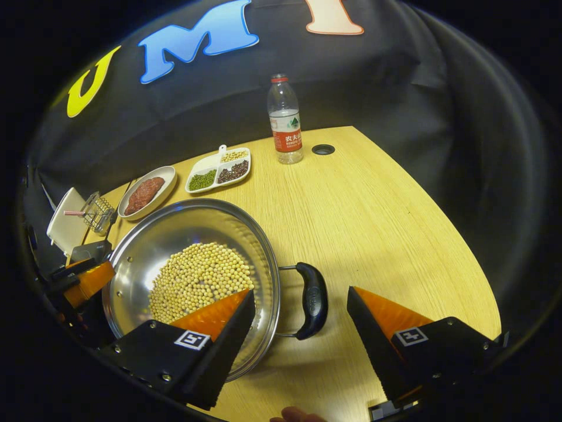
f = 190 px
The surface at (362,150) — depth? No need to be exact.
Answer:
400 millimeters
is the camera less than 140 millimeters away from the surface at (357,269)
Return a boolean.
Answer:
false
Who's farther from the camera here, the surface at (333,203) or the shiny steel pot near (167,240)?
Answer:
the surface at (333,203)
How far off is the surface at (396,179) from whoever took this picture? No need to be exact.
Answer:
311 millimeters
